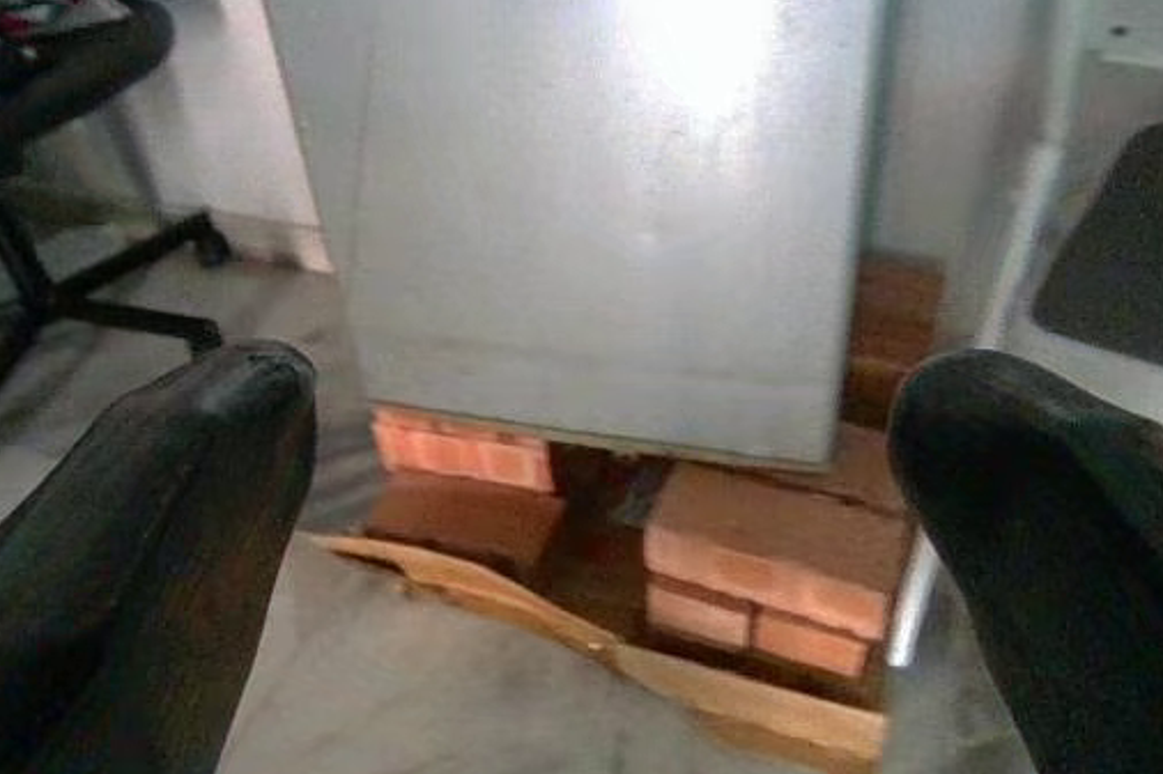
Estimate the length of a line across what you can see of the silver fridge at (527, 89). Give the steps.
Real span ≈ 45.9 cm
Opposite edges: (279, 61), (863, 127)
Span in pixels = √((863 - 279)² + (127 - 61)²) = 588 px
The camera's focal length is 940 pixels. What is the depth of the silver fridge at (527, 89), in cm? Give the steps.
Distance = focal length × real span / span in pixels = 940 × 45.9 / 588 = 73.4 cm
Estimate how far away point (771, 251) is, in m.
0.708
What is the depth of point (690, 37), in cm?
63.4
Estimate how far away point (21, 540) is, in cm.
6.4
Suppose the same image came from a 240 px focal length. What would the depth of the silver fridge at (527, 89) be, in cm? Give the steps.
Distance = focal length × real span / span in pixels = 240 × 45.9 / 588 = 18.7 cm
